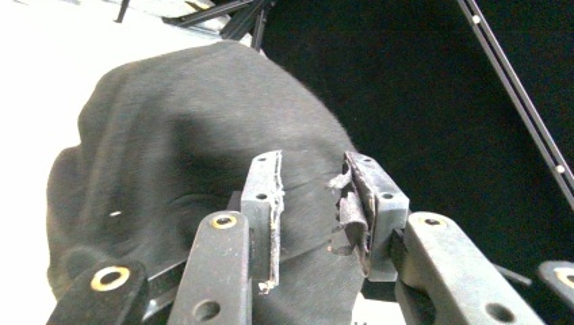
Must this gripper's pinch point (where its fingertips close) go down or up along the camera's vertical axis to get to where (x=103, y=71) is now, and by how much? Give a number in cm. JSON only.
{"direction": "up", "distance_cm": 14.0}

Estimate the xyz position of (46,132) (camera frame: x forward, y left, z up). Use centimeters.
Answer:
(34.6, 28.4, 3.6)

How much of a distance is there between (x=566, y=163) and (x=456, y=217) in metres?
0.35

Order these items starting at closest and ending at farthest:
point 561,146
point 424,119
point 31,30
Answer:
point 31,30
point 561,146
point 424,119

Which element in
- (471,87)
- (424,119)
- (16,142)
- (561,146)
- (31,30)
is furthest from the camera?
(424,119)

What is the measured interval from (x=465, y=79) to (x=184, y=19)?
1209mm

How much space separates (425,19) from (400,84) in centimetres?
23.5

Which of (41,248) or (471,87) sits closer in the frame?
(41,248)

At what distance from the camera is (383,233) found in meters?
0.08

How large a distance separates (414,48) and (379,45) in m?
0.14

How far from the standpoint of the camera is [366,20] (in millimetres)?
1182

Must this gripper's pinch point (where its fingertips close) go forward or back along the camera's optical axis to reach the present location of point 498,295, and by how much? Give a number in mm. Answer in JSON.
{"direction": "back", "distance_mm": 62}

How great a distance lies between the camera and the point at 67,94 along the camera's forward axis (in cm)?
37.9

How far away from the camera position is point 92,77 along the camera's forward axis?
412 millimetres

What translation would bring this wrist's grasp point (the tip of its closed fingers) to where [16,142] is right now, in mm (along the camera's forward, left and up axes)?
(209, 308, 28)

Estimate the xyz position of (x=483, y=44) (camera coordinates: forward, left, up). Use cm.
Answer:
(90.5, -61.8, 36.8)

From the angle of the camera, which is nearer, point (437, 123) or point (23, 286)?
point (23, 286)

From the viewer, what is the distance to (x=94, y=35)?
44.0cm

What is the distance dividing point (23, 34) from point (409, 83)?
1.09 metres

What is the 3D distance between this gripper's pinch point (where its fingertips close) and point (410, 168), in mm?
1129

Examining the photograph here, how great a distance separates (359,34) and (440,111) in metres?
0.46

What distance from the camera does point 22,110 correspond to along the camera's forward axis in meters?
0.34

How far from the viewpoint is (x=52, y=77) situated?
374 millimetres

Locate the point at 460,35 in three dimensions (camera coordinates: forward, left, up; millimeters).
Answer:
(964, -582, 418)

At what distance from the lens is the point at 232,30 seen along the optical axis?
1.56 metres

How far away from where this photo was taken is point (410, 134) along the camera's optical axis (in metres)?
1.12
